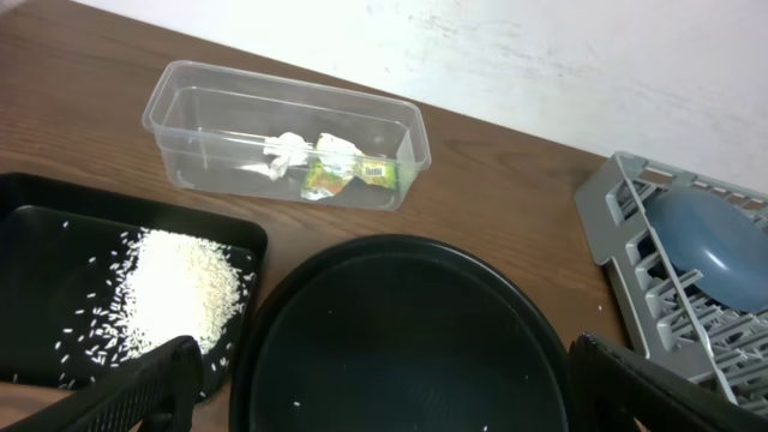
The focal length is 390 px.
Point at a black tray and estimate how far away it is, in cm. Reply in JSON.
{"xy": [401, 342], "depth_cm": 42.0}
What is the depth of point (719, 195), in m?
0.627
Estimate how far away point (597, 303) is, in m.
0.534
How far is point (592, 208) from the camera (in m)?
0.623
